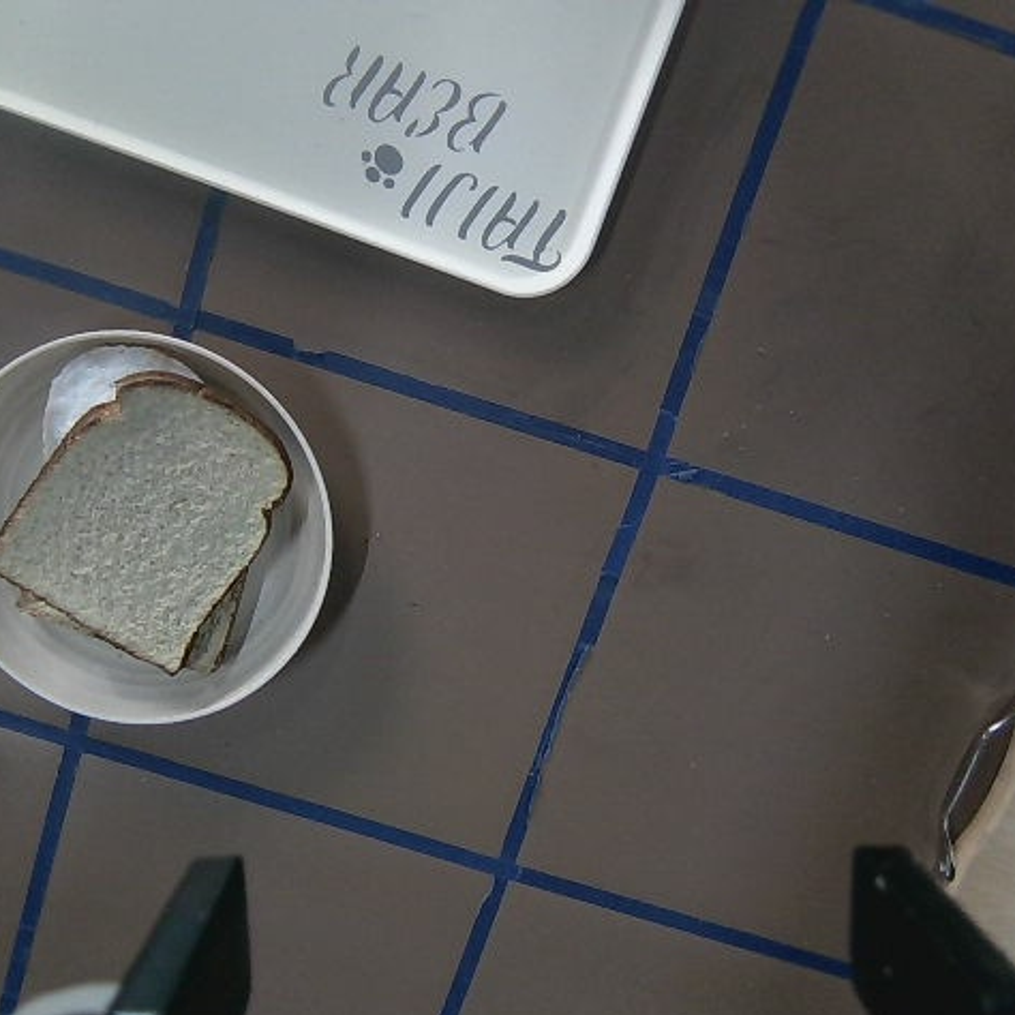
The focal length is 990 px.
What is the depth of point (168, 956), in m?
0.117
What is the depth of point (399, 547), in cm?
51.4
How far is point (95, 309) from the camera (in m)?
0.495
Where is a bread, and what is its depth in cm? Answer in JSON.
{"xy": [138, 529], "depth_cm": 47.5}
